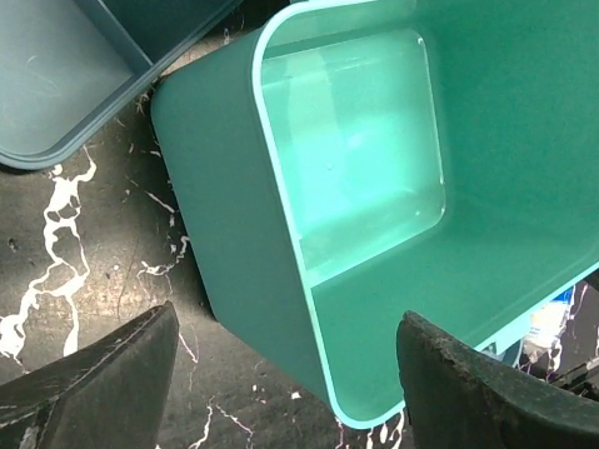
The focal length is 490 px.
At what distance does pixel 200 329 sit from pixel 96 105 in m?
0.132

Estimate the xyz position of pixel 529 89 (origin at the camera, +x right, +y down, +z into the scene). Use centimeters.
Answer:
(13.7, -8.0, 29.8)

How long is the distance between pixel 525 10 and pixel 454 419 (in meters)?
0.259

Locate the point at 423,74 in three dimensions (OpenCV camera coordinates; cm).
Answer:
(8.6, -10.4, 34.9)

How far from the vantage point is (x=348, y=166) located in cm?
32.4

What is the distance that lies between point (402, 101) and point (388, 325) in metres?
0.164

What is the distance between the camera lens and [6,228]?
0.727 feet

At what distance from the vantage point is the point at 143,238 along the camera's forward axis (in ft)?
0.842

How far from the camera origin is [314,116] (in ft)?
0.999

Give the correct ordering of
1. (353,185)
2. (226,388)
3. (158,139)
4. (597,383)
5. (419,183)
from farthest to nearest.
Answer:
(597,383)
(419,183)
(353,185)
(226,388)
(158,139)

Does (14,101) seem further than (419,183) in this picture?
No

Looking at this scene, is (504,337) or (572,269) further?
(572,269)

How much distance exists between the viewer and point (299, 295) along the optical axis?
6.57 inches

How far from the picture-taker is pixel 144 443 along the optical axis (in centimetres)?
11.5

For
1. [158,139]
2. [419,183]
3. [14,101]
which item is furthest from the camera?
[419,183]

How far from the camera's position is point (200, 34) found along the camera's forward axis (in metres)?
0.240

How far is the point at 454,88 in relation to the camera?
0.342m

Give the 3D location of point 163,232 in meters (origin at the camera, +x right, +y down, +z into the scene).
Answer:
(-0.073, 0.004, 0.262)

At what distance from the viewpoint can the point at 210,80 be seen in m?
0.173

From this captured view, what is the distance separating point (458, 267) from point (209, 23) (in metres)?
0.199

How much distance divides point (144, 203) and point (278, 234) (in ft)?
0.388

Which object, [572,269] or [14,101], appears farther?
[572,269]

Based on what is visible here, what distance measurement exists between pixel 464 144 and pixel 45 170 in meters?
0.266
